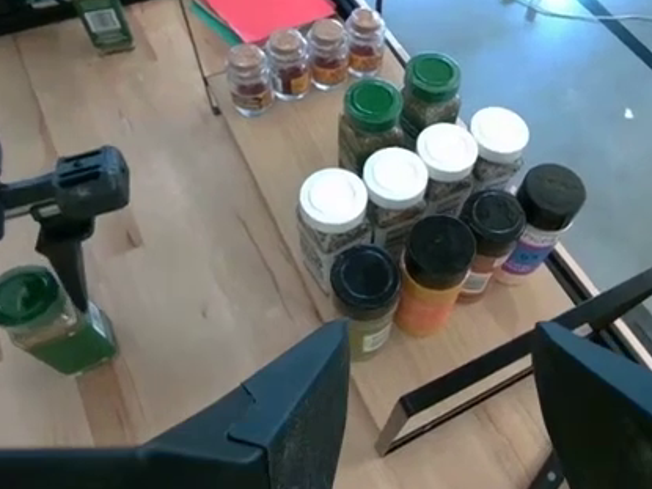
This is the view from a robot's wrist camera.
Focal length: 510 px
If you read the image row by row starting at the bottom edge, which of the green lid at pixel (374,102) or the taller green-lidded jar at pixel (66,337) comes up first?
Answer:
the taller green-lidded jar
In a mirrored copy of this image, which would be further left, the taller green-lidded jar or the green lid?
Answer:
the green lid
If a caption for this image read 'the green lid is on the right, the taller green-lidded jar is on the left', would the caption contain an error?
Answer:
no
